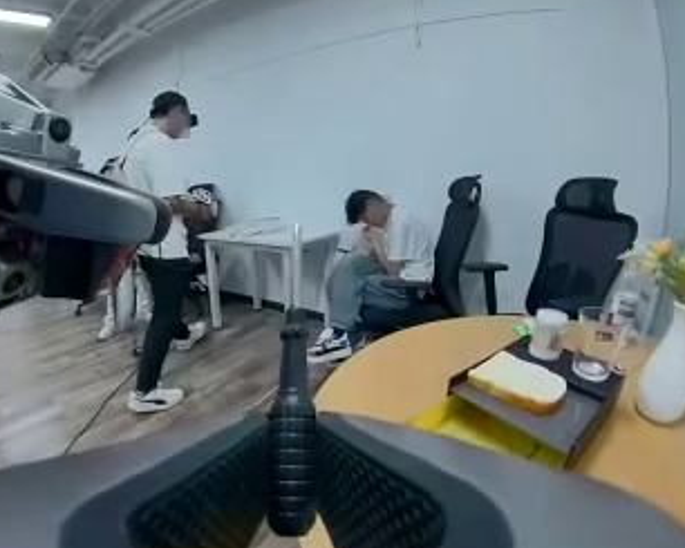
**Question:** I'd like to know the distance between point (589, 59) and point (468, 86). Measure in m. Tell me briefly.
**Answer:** Point (589, 59) and point (468, 86) sit about 0.72 meters from each other.

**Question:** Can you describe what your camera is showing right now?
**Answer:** I'm looking out over a room with a wooden floor and pale walls, with my gripper at the bottom of the view holding a dark-handled tool with a thin metal shaft. A round wooden table on the right has a slice of bread on a dark tray, a drinking glass, a small jar and a white vase of flowers. Behind it, one person sits hunched in an office chair, and another stands on the left near a white table.

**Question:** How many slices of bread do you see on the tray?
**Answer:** There is one slice of bread on the tray.

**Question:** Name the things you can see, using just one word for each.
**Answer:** Bread, tray, glass, jar, vase, flowers, table, chair, person, screwdriver, wall, floor

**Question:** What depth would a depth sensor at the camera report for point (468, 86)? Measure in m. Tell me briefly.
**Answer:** Point (468, 86) lies at roughly 1.85 meters from the camera.

